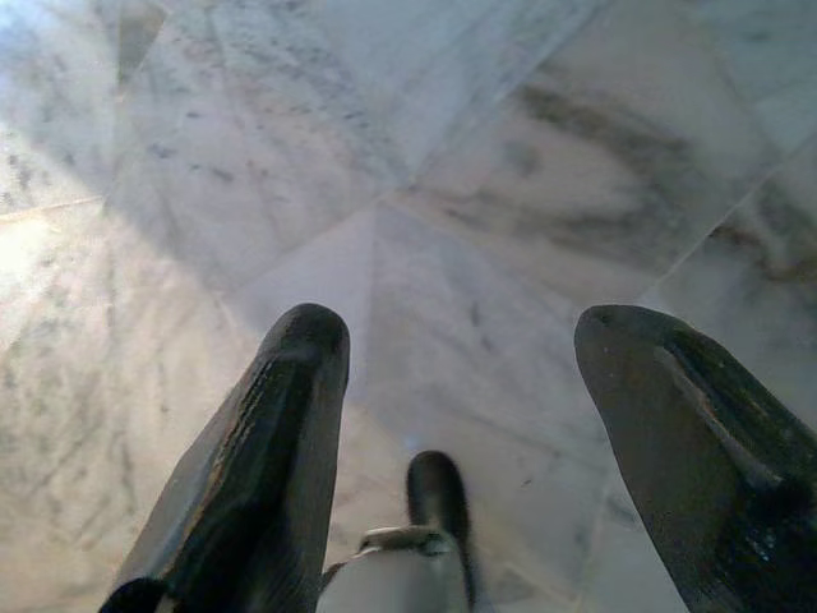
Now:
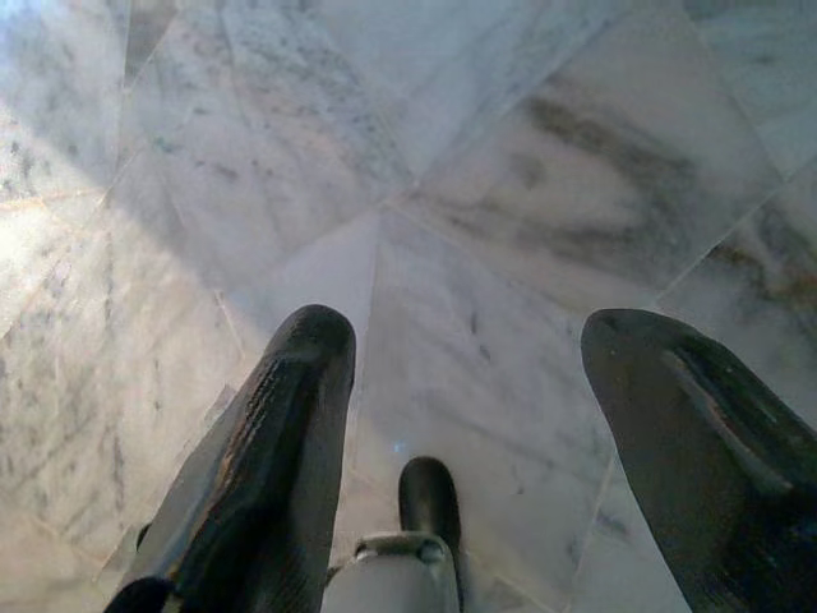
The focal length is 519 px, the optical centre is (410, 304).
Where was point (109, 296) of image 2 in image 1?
[111, 303]
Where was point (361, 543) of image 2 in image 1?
[365, 538]
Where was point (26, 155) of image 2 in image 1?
[24, 167]
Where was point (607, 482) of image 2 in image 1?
[613, 470]
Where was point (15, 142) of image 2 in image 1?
[13, 154]
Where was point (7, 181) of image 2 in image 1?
[6, 194]
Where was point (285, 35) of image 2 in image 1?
[274, 35]
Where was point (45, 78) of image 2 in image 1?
[39, 90]
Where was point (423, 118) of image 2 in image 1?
[416, 111]
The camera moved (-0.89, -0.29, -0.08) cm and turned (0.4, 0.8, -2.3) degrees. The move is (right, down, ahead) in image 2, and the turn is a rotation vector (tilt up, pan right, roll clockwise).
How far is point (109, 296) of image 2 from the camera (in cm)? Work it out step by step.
Same point in image 1: (111, 303)
Lens distortion: small
With the camera's turn undone = (111, 303) rotated by (-0.4, -0.8, 2.3) degrees = (102, 294)
Disparity in x = 102 − 109 = -7 px, too small to triangulate
Estimated depth ≈ 71.8 cm
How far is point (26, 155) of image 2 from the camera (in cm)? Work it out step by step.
Same point in image 1: (24, 167)
Lens distortion: small
With the camera's turn undone = (24, 167) rotated by (-0.4, -0.8, 2.3) degrees = (19, 154)
Disparity in x = 19 − 26 = -7 px, too small to triangulate
Estimated depth ≈ 76.5 cm
